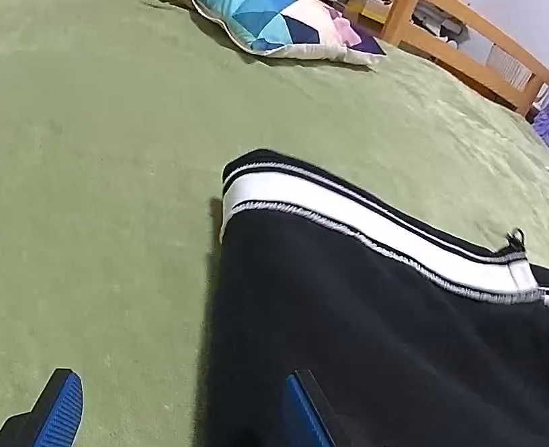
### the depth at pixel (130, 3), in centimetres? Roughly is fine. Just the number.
64

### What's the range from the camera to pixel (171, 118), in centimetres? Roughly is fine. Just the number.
36

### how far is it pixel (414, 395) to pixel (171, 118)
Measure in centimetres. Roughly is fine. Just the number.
30

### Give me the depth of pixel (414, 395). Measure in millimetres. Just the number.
183

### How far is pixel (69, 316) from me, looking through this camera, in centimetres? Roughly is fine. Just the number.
18

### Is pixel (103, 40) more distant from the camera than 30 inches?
Nope.

